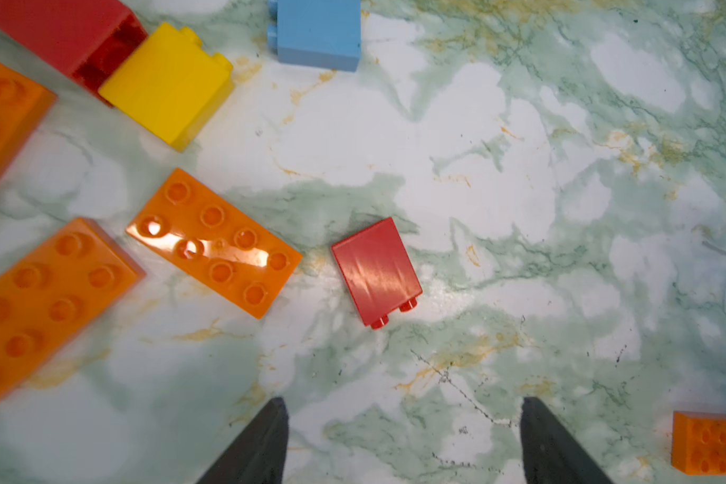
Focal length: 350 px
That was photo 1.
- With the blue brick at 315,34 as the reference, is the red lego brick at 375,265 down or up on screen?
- down
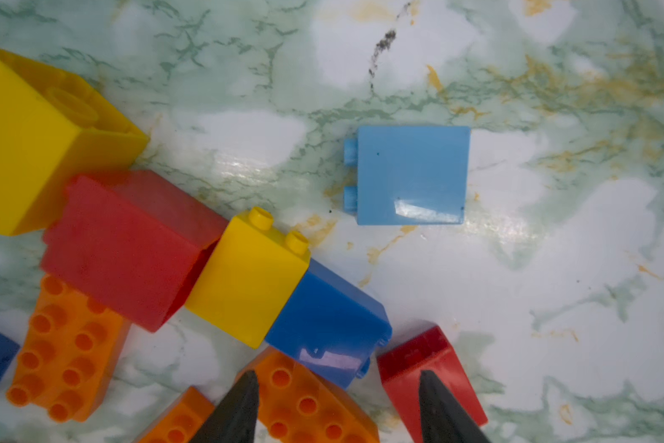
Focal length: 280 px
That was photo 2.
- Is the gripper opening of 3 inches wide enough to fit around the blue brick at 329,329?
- yes
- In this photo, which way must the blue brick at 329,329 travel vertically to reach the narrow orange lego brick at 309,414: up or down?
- down
